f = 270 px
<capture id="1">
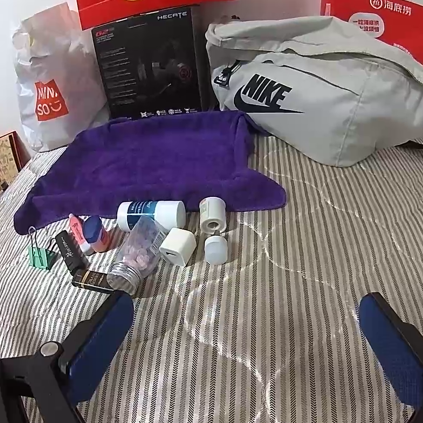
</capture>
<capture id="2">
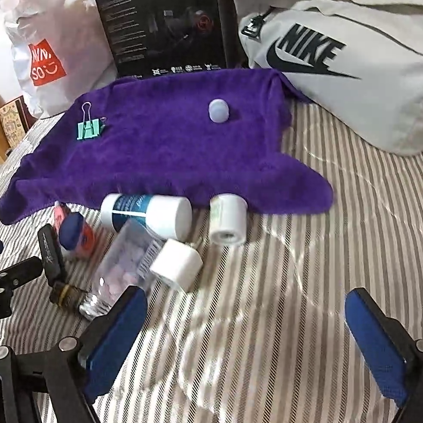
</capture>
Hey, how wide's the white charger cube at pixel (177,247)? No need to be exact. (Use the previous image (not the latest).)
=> Approximately 3 centimeters
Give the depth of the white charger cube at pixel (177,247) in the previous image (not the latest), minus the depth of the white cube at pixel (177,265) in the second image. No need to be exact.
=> 7 centimeters
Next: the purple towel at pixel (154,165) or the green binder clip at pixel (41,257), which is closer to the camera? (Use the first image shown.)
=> The green binder clip
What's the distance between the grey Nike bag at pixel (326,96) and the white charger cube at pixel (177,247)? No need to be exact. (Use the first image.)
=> Approximately 26 centimeters
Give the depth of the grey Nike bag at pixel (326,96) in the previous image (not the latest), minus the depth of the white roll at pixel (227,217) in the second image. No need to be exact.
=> 11 centimeters
